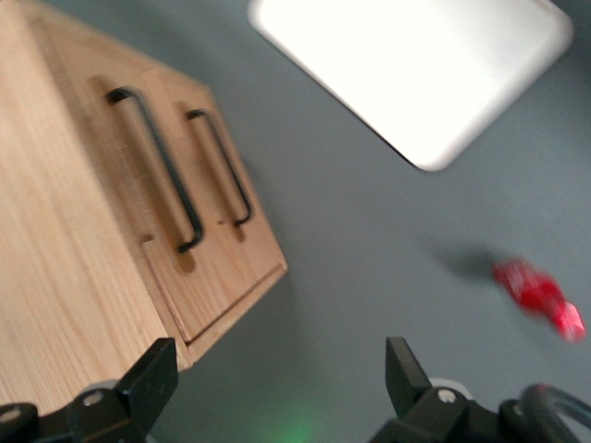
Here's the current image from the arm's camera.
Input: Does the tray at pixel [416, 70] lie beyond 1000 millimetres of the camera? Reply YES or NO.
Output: NO.
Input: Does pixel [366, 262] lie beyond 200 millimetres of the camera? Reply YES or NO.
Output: YES.
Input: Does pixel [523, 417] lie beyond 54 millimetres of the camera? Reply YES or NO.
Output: YES.
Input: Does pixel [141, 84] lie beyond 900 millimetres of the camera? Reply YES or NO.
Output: NO.
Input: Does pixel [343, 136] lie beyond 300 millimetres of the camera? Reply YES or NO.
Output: YES.
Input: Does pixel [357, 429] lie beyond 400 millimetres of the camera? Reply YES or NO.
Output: YES.
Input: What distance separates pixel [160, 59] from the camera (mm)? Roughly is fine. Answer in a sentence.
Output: It's roughly 613 millimetres from the lens.
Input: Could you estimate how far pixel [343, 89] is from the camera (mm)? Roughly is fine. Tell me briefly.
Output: 548 millimetres, roughly.
